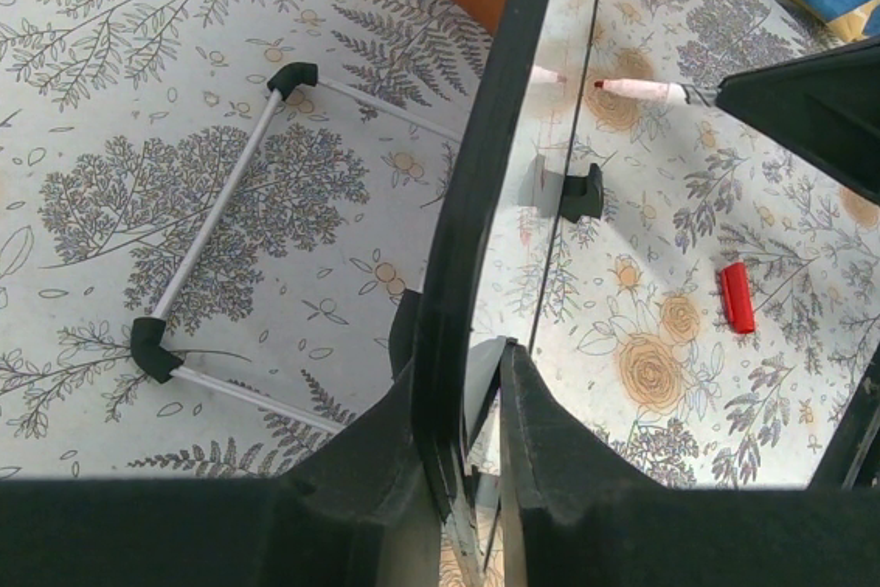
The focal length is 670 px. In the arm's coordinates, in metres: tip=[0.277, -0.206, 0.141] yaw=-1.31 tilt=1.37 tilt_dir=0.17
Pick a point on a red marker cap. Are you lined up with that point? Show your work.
Red marker cap: pixel (737, 297)
Going straight down, the gripper lands at: (337, 464)
Offset right in the picture ≈ 0.216 m
Offset up in the picture ≈ 0.109 m
Picture right, in the arm's axes = (cos(yaw), sin(yaw)) = (cos(-1.31), sin(-1.31)) = (0.258, -0.966)
Picture up, in the arm's axes = (-sin(yaw), cos(yaw)) = (0.966, 0.258)
Move = offset right * picture right + offset up * picture up = 0.216 * (0.258, -0.966) + 0.109 * (0.966, 0.258) = (0.161, -0.181) m
Goal = tip + move = (0.277, -0.206) + (0.161, -0.181) = (0.438, -0.387) m
Distance to move = sqrt(0.161^2 + (-0.181)^2) = 0.242 m
Lined up (within 0.02 m)? 0.242 >= 0.02, so no
